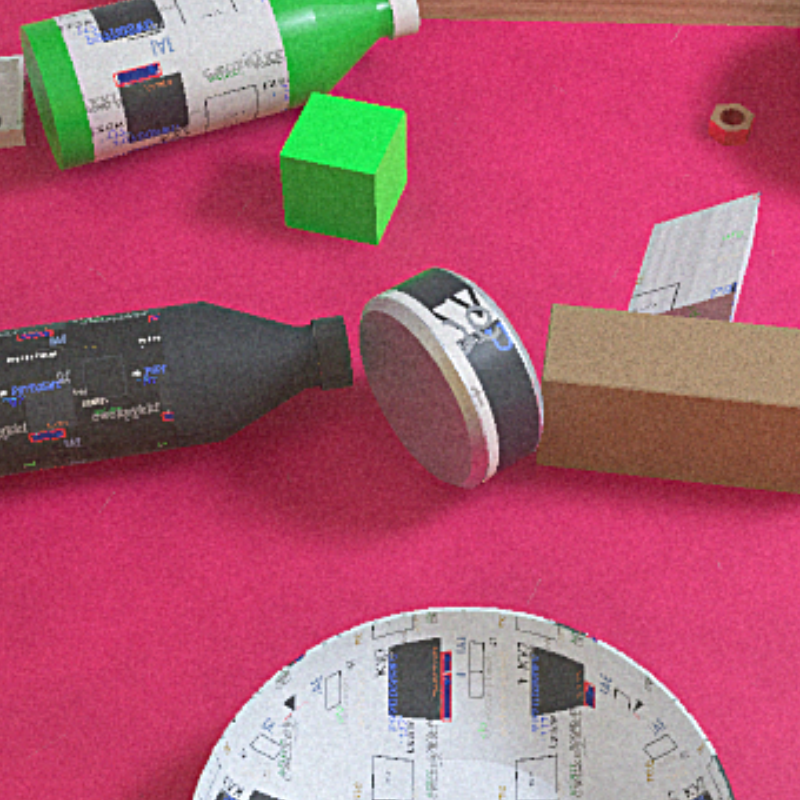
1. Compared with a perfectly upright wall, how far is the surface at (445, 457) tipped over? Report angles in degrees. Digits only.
0
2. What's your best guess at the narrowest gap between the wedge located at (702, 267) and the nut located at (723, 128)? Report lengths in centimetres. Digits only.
6.3
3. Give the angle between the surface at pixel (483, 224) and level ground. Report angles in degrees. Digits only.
0
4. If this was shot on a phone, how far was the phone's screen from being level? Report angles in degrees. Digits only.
40
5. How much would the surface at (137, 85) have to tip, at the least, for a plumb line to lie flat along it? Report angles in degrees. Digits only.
31
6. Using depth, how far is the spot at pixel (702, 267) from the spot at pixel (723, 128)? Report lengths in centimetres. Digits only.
10.7
